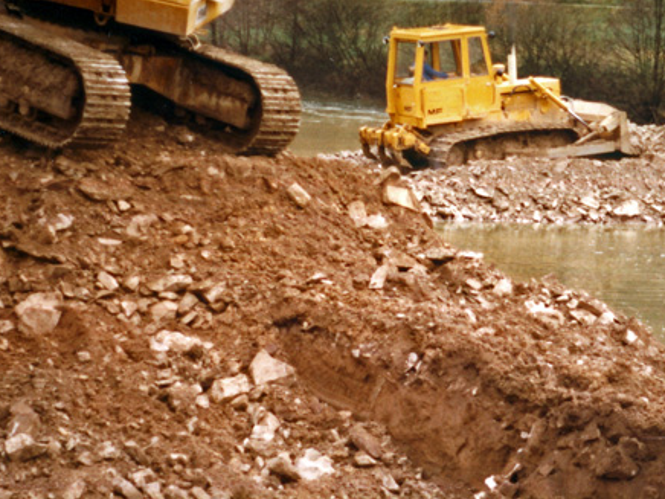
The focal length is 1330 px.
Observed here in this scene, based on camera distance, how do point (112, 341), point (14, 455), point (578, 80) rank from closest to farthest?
1. point (14, 455)
2. point (112, 341)
3. point (578, 80)

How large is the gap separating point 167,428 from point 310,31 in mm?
30728

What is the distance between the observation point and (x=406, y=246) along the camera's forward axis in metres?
9.18

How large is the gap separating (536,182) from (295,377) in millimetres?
13472

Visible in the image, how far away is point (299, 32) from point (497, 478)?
31.0 meters

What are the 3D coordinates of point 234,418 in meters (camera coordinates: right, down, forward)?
(-0.51, 0.88, 6.95)

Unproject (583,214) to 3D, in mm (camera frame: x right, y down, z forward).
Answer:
(3752, -525, 19705)

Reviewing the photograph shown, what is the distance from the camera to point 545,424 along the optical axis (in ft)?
22.3

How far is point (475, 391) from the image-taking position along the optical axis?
7083mm

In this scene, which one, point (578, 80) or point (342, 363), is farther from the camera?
point (578, 80)

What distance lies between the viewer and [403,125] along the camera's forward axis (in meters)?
21.4

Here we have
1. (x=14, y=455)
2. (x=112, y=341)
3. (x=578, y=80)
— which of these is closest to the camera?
(x=14, y=455)

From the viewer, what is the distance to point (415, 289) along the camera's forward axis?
8315 millimetres

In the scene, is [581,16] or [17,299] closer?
[17,299]

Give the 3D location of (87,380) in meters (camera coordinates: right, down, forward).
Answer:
(-1.27, 0.68, 6.95)

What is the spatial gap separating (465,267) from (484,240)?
889 cm

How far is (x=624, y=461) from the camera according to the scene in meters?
6.46

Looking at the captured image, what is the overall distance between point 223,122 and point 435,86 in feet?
34.6

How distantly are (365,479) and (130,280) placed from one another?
200 centimetres

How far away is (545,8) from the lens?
32692mm

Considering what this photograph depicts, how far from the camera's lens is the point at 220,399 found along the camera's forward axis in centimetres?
705

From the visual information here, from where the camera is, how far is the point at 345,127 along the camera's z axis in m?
30.6

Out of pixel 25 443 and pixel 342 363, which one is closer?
pixel 25 443
